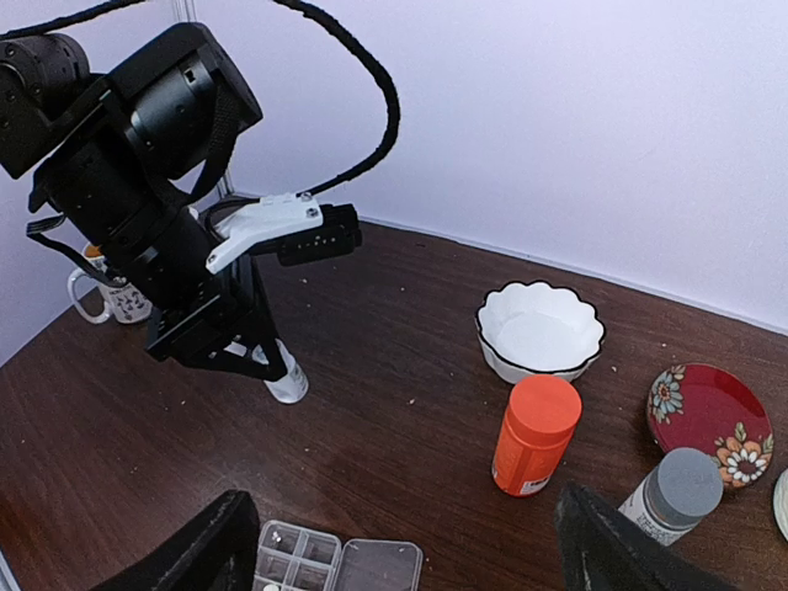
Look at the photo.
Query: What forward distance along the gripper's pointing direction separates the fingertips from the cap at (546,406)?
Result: Roughly 0.150m ahead of the tips.
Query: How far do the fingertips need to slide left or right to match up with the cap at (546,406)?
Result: From here, 0.097m to the right.
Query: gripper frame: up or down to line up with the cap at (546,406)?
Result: Move down.
